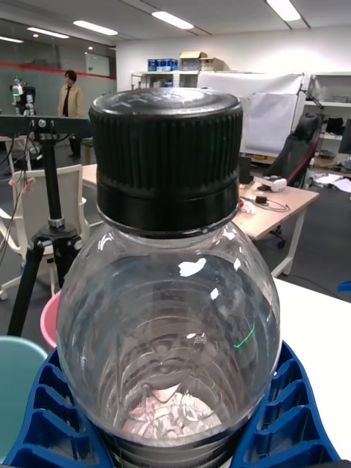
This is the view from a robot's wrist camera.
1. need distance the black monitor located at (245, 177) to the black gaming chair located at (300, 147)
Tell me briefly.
Around 884 mm.
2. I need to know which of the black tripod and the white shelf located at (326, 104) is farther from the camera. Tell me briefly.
Looks like the white shelf.
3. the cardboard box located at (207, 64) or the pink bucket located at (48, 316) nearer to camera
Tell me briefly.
It looks like the pink bucket is nearer.
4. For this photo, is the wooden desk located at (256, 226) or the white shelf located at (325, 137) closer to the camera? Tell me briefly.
The wooden desk is closest.
